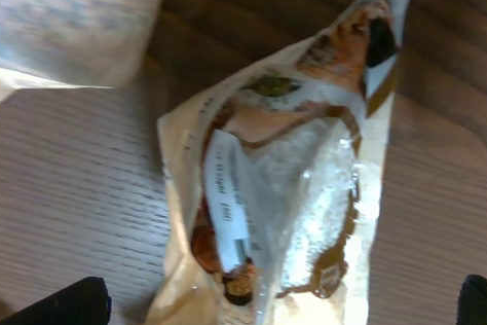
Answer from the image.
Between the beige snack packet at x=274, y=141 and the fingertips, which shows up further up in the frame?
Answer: the beige snack packet at x=274, y=141
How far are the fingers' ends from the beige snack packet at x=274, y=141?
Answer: 4 centimetres
